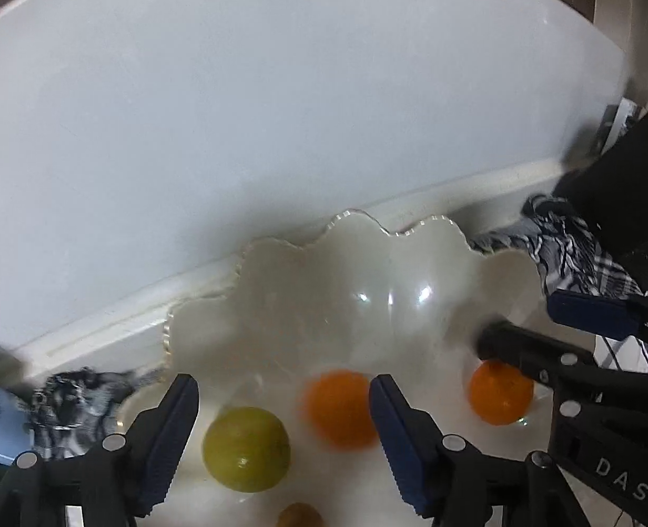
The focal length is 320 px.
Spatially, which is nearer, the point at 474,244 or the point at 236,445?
the point at 236,445

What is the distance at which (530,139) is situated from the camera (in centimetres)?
26.9

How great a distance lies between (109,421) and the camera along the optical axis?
165 mm

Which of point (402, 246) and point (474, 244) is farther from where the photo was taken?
point (474, 244)

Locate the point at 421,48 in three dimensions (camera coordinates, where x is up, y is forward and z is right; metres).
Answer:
(0.127, 0.154, 0.061)

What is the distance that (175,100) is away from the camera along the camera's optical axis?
0.121m

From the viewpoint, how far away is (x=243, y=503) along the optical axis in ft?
0.471

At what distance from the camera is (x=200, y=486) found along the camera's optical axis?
137 millimetres

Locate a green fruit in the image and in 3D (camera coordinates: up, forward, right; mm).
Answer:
[246,450], at (-91, 135, -36)

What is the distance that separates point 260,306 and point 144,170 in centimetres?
10.3

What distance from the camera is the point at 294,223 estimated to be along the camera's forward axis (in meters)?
0.213

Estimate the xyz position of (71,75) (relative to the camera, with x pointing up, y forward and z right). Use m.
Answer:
(0.083, 0.085, -0.099)

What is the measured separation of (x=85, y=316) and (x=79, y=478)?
163 millimetres

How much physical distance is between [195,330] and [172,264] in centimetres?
4.9

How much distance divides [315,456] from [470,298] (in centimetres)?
14.6

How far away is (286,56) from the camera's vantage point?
5.13 inches

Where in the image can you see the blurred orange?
[340, 410]

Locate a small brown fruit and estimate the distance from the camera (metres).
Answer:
(299, 518), 0.131 metres

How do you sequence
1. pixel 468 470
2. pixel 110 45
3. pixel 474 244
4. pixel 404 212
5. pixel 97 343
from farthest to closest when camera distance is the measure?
pixel 474 244 → pixel 404 212 → pixel 97 343 → pixel 110 45 → pixel 468 470

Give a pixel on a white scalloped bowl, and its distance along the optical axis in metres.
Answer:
[340, 276], 0.212 metres

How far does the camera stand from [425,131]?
8.08 inches
